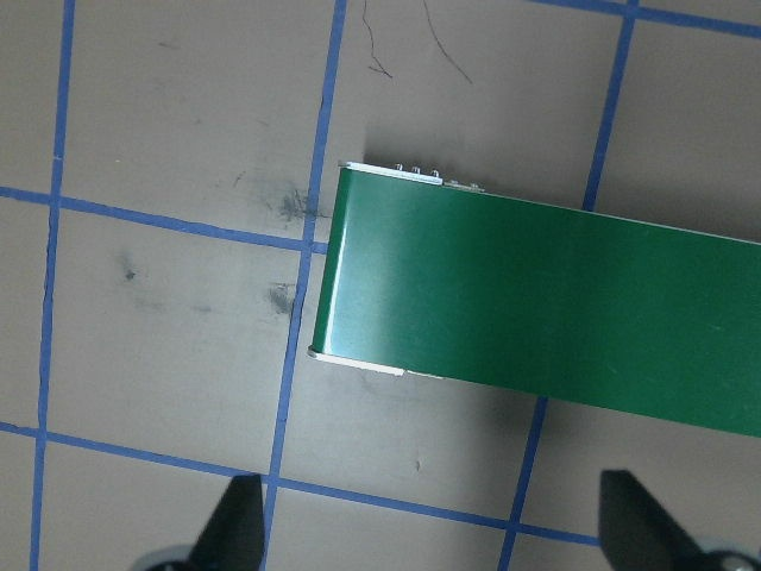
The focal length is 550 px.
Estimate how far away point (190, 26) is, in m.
0.48
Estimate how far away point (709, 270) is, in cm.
41.4
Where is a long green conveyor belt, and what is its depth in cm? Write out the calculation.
Position in the image: (555, 302)
Edge pixels: (535, 393), (567, 210)
Apparent size = sqrt((567 - 535)^2 + (393 - 210)^2) = 186 px
Physical size ≈ 14.4 cm
Distance = focal length * physical size / apparent size = 550 * 14.4 / 186 = 42.6 cm
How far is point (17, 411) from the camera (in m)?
0.55
